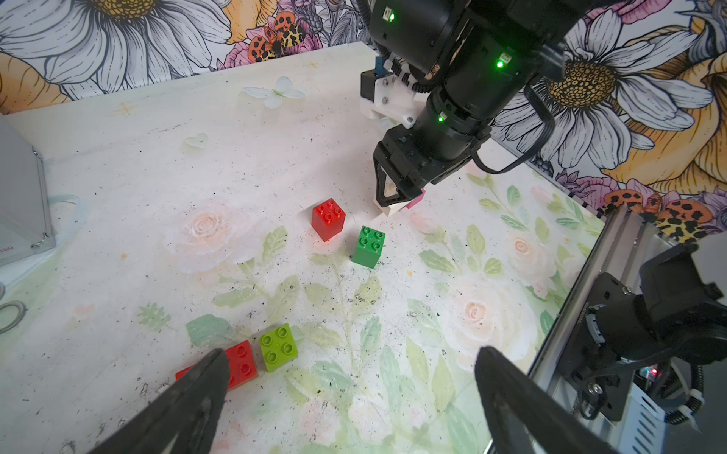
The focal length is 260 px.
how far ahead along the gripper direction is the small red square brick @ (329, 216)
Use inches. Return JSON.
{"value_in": 9.0}
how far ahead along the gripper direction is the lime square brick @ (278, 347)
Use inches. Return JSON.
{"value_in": 4.2}
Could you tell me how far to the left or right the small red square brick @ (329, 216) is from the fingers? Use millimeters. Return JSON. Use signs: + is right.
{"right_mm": -33}
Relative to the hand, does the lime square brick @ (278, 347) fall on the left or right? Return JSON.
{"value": "left"}
